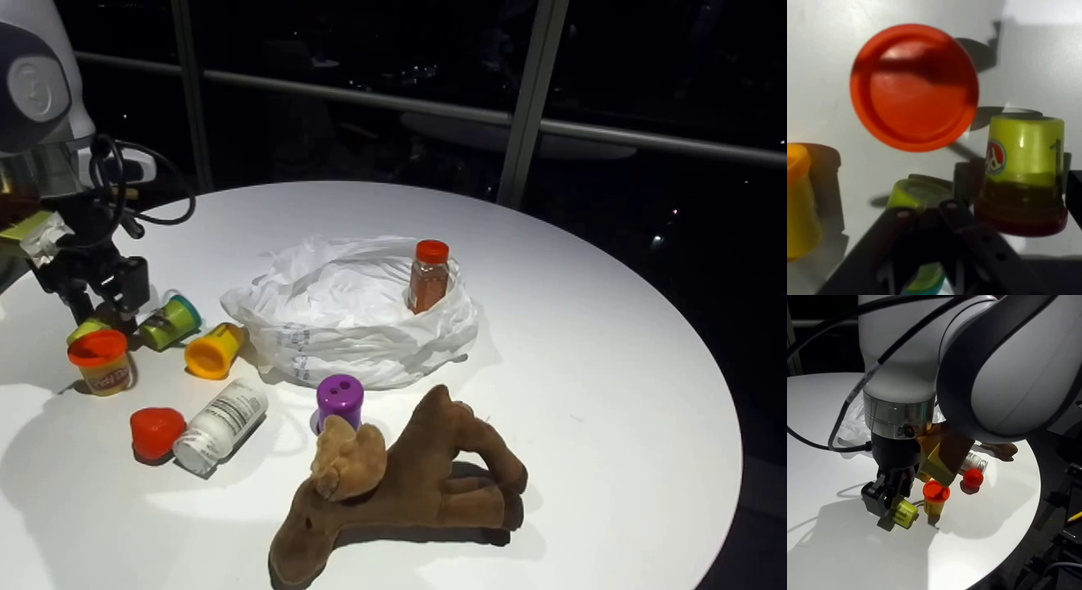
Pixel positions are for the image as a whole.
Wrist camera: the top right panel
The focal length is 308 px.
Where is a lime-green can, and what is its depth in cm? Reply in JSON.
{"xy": [1024, 152], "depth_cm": 14.6}
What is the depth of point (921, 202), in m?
0.158
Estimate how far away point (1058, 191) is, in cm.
15.4
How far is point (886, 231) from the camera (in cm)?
10.6
